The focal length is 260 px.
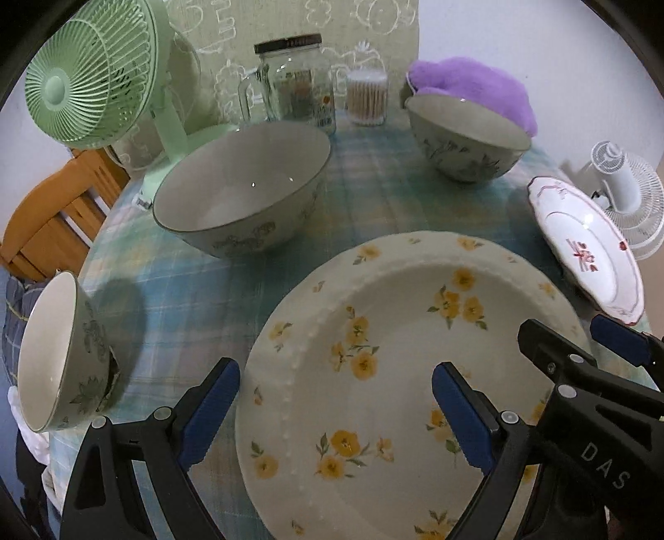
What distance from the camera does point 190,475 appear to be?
10.7 centimetres

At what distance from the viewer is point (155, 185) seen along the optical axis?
243 mm

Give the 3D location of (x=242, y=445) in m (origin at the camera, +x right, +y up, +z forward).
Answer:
(-0.041, -0.069, 0.093)

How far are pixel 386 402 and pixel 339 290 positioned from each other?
66mm

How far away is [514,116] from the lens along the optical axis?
241 mm

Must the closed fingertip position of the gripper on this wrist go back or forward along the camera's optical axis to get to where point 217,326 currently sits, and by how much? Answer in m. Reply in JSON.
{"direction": "forward", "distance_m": 0.028}

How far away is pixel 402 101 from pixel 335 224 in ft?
0.985

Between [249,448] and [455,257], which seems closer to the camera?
[249,448]

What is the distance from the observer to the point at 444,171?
0.205 m

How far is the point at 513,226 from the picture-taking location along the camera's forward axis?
18.7 centimetres

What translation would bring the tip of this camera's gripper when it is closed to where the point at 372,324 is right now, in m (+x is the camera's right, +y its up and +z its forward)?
(0.020, 0.016, 0.006)

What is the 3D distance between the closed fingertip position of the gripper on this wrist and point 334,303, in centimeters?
2.8

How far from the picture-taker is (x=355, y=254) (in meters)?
0.142

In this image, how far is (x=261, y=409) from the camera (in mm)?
102

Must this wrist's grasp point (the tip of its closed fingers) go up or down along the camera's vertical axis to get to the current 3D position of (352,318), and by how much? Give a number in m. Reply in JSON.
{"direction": "up", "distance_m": 0.020}

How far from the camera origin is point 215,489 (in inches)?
4.10

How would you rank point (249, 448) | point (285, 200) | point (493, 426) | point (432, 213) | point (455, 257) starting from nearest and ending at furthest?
point (493, 426)
point (249, 448)
point (285, 200)
point (455, 257)
point (432, 213)

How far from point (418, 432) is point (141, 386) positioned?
0.188 metres

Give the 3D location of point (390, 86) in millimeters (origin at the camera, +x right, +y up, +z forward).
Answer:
(87, 318, 298)

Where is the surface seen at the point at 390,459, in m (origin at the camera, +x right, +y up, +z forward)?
(0.030, -0.090, 0.112)

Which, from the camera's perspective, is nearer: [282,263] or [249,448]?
[249,448]

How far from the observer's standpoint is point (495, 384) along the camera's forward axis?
4.69 inches

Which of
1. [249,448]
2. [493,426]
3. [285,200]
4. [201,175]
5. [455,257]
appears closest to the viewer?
[493,426]

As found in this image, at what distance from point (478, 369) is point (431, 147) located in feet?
0.576

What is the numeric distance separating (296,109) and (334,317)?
0.229 metres

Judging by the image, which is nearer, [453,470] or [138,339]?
[453,470]

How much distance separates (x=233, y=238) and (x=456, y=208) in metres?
0.183
